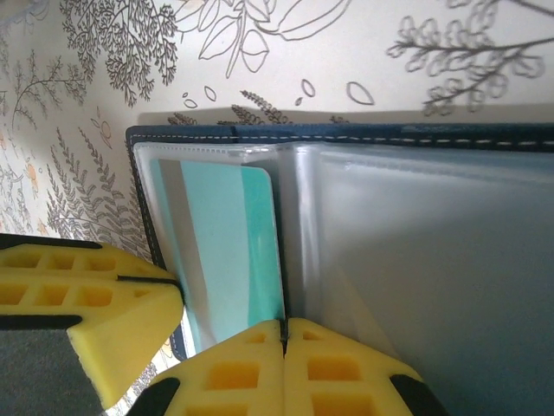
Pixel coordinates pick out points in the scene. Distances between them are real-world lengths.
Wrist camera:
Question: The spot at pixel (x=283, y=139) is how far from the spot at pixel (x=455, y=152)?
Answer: I'd say 3.8 cm.

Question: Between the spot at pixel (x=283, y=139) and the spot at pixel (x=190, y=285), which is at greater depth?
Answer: The farther one is the spot at pixel (x=190, y=285).

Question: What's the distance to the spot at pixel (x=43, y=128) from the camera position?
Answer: Roughly 19.3 cm from the viewpoint.

